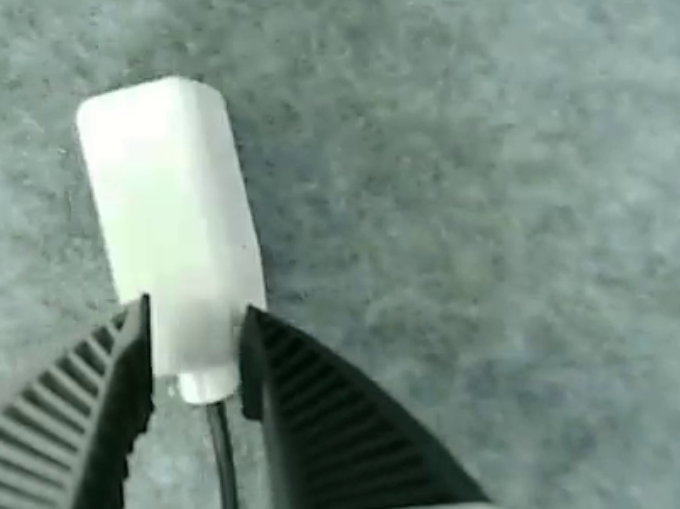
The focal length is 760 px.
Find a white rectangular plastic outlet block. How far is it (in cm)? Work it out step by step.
Position in the image: (159, 153)
Edge pixels: (143, 84), (218, 399)
Size in the image = √((218 − 143)² + (399 − 84)²) = 324 px
Physical size ≈ 5.7 cm
Distance = focal length × physical size ÷ size in the image = 760 × 5.7 ÷ 324 = 13.4 cm
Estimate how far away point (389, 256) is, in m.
0.154
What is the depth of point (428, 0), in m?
0.156
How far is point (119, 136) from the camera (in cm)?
13.5
